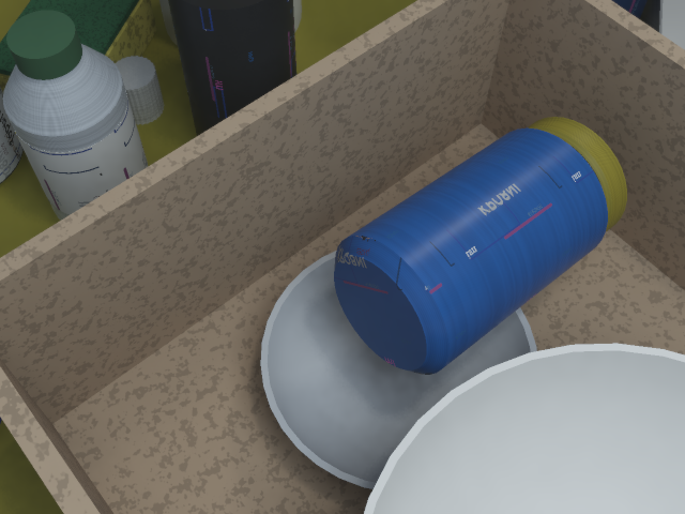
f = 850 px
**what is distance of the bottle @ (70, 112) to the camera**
38.0 cm.

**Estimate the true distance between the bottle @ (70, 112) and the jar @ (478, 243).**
19.2 cm.

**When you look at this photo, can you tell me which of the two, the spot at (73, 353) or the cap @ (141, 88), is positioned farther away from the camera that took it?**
The cap @ (141, 88).

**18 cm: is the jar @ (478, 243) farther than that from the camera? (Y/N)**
Y.

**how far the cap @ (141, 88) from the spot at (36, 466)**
26.0 cm.

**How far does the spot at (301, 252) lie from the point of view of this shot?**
44.4 cm.

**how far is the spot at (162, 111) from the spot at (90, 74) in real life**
11.4 cm.

